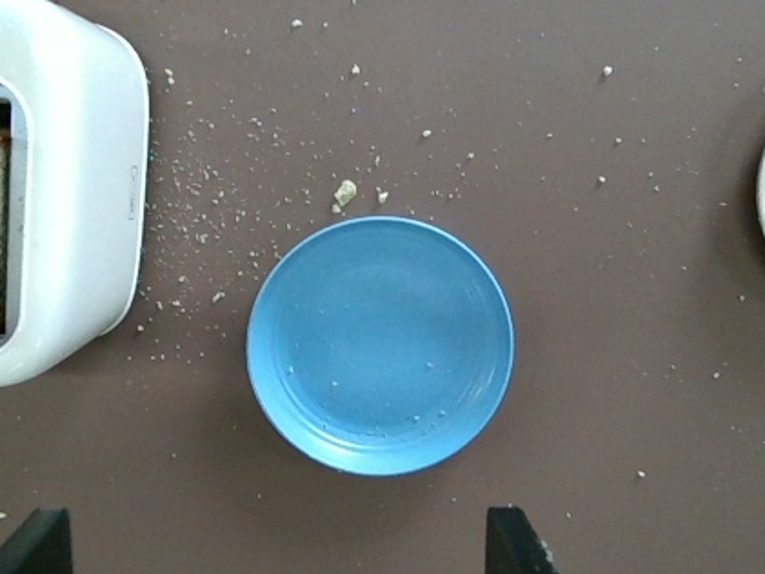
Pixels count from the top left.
[request] Would someone who claims the white toaster @ [48, 157] lies left of the image centre be mistaken?
[reply] No.
[request] Suppose the picture is shown in a mirror. Does the white toaster @ [48, 157] then appear on the left?
[reply] No.
